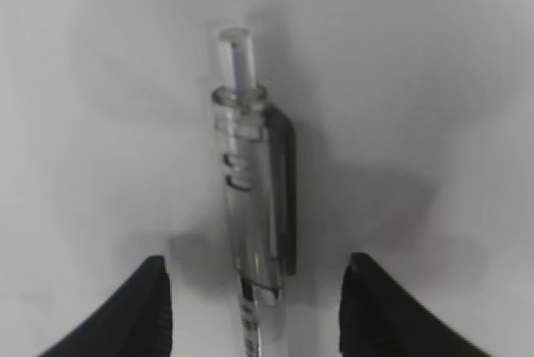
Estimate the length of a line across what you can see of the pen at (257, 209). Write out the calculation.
Physical size: about 1.6 cm
Edges: (225, 214), (295, 205)
Size in pixels = sqrt((295 - 225)^2 + (214 - 205)^2) = 71 px
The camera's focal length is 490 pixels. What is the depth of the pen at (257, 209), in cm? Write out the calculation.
Depth = focal length * physical size / size in pixels = 490 * 1.6 / 71 = 11.0 cm
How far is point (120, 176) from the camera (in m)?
0.11
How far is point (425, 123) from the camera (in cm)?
10.0
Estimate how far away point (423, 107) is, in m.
0.10
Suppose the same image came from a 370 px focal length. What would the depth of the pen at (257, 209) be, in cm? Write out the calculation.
Depth = focal length * physical size / size in pixels = 370 * 1.6 / 71 = 8.3 cm
